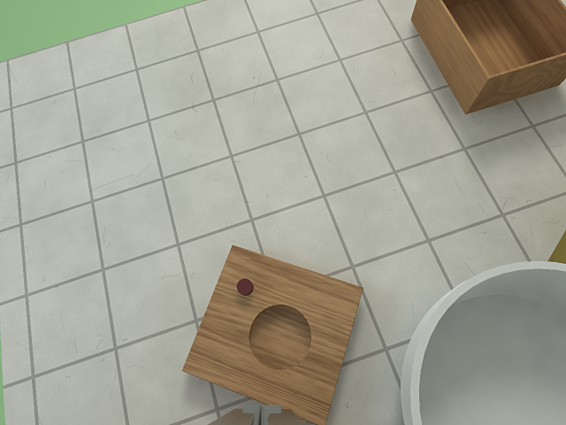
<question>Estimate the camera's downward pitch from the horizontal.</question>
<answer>69 deg</answer>
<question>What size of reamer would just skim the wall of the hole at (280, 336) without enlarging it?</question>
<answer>39 millimeters</answer>
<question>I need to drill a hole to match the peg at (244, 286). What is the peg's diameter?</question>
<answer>10 millimeters</answer>
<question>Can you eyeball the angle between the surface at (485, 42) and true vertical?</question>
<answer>90 deg</answer>
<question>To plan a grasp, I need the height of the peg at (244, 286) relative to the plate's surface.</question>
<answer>6 millimeters</answer>
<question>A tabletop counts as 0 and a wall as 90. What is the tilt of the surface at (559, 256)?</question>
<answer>90 deg</answer>
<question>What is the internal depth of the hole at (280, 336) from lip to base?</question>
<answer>9 millimeters</answer>
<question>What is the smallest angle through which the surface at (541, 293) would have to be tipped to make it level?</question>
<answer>78 deg</answer>
